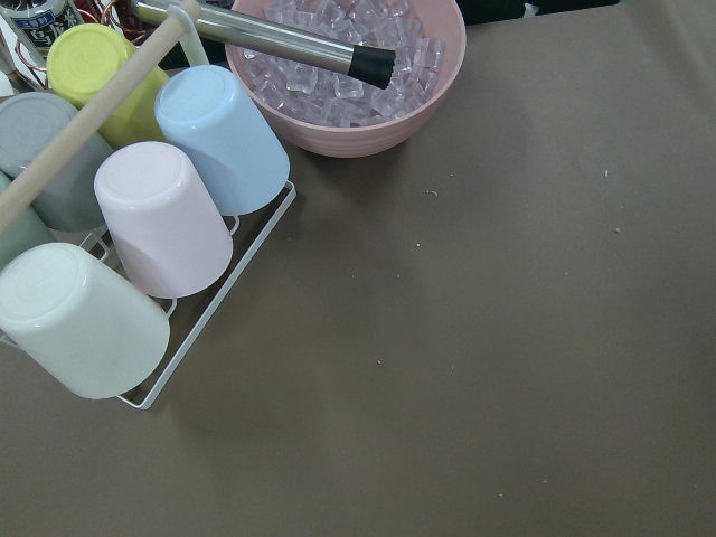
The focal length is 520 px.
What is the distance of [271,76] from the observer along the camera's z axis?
453 millimetres

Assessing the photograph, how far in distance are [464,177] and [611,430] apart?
0.812 feet

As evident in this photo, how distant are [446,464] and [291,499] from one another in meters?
0.12

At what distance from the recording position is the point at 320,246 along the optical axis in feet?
1.51

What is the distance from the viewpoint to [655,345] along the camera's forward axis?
0.43 meters

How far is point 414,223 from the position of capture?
1.542ft

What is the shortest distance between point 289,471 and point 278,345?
0.10 metres

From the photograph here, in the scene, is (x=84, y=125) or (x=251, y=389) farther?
(x=251, y=389)

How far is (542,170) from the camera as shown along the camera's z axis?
1.608ft

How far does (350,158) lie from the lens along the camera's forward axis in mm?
495

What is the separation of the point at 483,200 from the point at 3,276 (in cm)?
37.2

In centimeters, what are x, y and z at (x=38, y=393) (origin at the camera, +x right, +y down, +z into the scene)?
(-25.5, 9.7, 41.3)

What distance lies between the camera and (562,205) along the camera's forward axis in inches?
18.78

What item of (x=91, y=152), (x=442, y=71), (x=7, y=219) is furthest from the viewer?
(x=442, y=71)

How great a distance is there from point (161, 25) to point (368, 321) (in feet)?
0.86

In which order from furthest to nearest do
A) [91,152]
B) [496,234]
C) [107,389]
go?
[496,234], [91,152], [107,389]

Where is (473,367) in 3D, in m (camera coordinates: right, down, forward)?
(0.094, 0.078, 0.423)

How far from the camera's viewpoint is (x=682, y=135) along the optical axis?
0.51 m

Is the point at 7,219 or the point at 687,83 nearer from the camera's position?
the point at 7,219

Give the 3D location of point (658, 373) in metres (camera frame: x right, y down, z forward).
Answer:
(0.243, 0.082, 0.422)

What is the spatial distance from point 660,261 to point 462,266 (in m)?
0.17

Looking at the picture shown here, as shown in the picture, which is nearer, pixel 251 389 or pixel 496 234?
pixel 251 389

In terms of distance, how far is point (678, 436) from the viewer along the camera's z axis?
0.40 m
